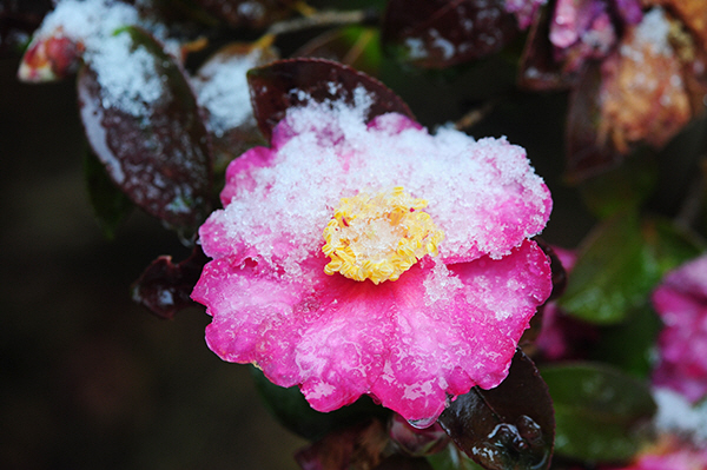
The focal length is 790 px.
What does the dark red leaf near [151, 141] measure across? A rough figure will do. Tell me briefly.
Just about 2 centimeters.

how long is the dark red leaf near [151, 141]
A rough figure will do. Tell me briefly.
Around 4 centimeters, longest side.

